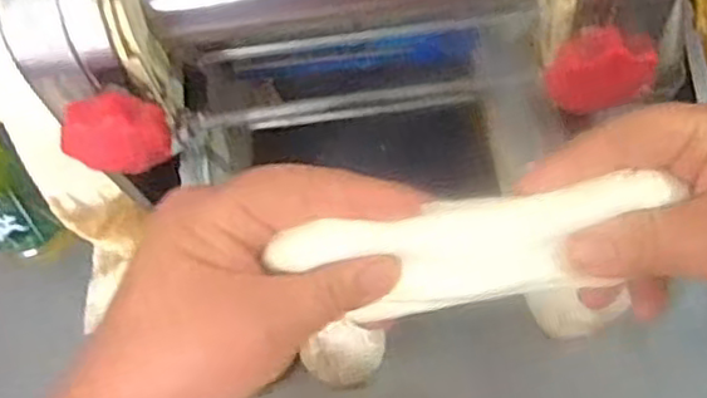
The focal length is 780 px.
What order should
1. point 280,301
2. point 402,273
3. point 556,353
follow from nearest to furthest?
point 280,301 < point 402,273 < point 556,353

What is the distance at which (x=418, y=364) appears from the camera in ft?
2.007

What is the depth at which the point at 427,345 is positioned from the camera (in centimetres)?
61.6

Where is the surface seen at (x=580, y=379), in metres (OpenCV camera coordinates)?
(0.174, 0.139, 0.591)

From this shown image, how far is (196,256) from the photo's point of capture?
255mm

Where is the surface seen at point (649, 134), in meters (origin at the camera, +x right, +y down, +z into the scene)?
(0.102, -0.022, 0.266)

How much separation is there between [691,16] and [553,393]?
11.54 inches

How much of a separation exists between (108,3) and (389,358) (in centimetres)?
38.0

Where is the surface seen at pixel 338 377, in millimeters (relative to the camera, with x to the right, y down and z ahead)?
(-11, 131, 571)

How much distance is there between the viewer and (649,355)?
57.4cm

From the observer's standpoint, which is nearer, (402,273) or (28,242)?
(402,273)

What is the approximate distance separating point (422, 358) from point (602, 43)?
0.360m

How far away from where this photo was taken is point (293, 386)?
0.603 meters

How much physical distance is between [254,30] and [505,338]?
1.097 ft

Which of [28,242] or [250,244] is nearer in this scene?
[250,244]

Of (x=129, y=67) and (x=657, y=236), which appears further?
(x=129, y=67)

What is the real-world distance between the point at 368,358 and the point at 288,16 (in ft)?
0.903

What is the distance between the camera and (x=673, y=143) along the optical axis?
0.263 m

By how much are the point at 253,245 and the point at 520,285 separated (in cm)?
10.0

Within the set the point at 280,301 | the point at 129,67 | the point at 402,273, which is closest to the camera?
the point at 280,301

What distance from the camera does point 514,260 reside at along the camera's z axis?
28.5 centimetres

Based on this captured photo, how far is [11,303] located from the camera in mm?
691

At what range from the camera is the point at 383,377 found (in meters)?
0.609
